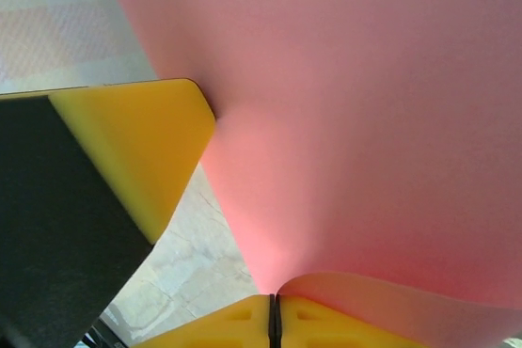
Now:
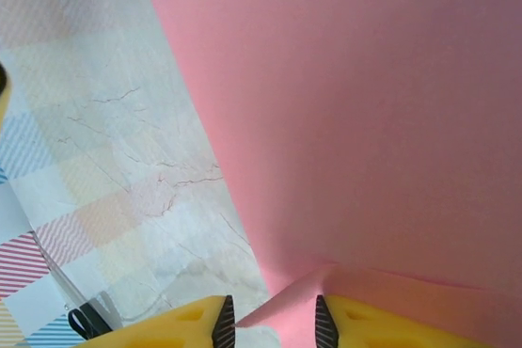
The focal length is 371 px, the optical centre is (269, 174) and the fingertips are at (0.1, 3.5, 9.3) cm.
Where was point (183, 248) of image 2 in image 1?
[174, 234]
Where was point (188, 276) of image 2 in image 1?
[181, 261]
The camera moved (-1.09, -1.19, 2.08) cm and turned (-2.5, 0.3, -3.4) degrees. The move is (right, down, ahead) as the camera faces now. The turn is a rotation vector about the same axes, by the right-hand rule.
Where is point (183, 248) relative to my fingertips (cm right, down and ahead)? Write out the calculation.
In image 1: (174, 234)
Lens distortion: small
Corrected for the turn = (174, 234) rotated by (2.5, -0.3, 3.4) degrees = (170, 212)
Disparity in y = 212 - 248 = -36 px
Pixels from centre = 212 - 174 = 38 px
Depth = (focal length * move down - pixels from centre * move ahead) / disparity = (371 * (-1.19) - 38 * 2.08) / (-36) = (-441.49 - 79.04) / (-36) = -520.53 / (-36) = 14.5 cm
Right of the camera = (x - centre x) * depth / focal length = (183 - 269) * 14.5 / 371 = -3.4 cm
Down from the camera = (y - centre y) * depth / focal length = (248 - 174) * 14.5 / 371 = 2.9 cm
Offset = (right, down, depth) - fingertips = (-3.4, 2.9, 14.5) - (0.1, 3.5, 9.3) = (-3.5, -0.6, 5.2) cm
Would the fingertips close on that exact spot? no
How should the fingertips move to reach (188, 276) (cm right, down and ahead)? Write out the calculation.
In image 1: (181, 261)
Lens distortion: small
Corrected for the turn = (181, 261) rotated by (2.5, -0.3, 3.4) degrees = (175, 239)
Disparity in y = 239 - 276 = -37 px
Pixels from centre = 239 - 174 = 65 px
Depth = (focal length * move down - pixels from centre * move ahead) / disparity = (371 * (-1.19) - 65 * 2.08) / (-37) = (-441.49 - 135.2) / (-37) = -576.69 / (-37) = 15.6 cm
Right of the camera = (x - centre x) * depth / focal length = (188 - 269) * 15.6 / 371 = -3.4 cm
Down from the camera = (y - centre y) * depth / focal length = (276 - 174) * 15.6 / 371 = 4.3 cm
Offset = (right, down, depth) - fingertips = (-3.4, 4.3, 15.6) - (0.1, 3.5, 9.3) = (-3.5, 0.8, 6.3) cm
Would the fingertips close on that exact spot? no
